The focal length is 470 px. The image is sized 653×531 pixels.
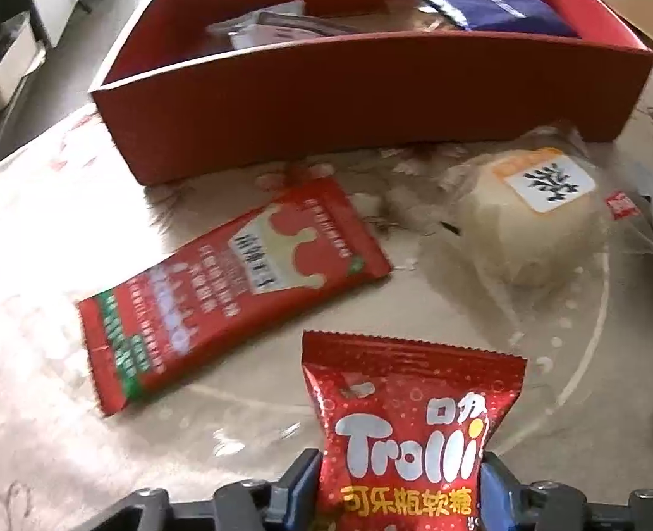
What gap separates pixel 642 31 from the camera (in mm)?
380

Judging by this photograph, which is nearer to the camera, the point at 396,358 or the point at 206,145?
the point at 396,358

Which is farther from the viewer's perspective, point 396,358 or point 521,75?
point 521,75

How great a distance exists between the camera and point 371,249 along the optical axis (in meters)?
0.198

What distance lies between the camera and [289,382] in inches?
6.95

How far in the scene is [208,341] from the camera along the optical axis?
18.0 cm

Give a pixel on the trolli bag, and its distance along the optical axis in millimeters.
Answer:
(408, 463), 128 millimeters

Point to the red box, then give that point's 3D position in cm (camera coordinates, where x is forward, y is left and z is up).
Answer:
(370, 77), at (20.5, -1.7, 8.7)

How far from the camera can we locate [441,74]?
8.04 inches

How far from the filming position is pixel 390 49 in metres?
0.192

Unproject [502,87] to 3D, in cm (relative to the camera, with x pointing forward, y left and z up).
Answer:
(20.9, -8.2, 9.1)

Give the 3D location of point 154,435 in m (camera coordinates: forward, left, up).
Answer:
(0.169, 0.070, -0.063)

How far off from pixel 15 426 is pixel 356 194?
198 mm

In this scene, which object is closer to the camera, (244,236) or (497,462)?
(497,462)

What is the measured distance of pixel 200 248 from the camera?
8.08 inches

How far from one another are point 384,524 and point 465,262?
0.119 m

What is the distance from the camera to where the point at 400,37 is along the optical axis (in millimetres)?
187

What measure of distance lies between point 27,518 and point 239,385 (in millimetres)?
117

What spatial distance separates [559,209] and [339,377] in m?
0.101
